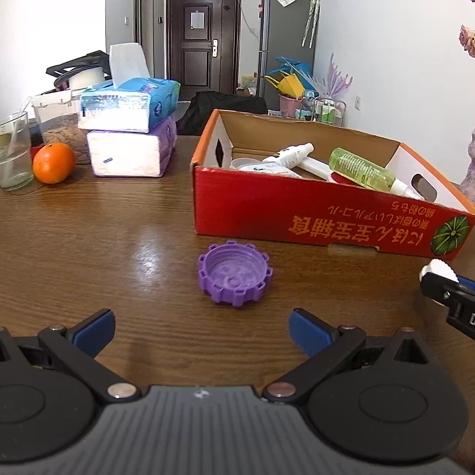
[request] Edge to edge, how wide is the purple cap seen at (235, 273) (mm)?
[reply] That'd be about 51 millimetres.
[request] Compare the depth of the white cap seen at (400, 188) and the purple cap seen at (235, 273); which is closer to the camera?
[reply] It's the purple cap.
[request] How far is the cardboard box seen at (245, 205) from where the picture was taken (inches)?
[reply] 8.7 inches or so.
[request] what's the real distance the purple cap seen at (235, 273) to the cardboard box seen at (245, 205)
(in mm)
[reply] About 60 millimetres.
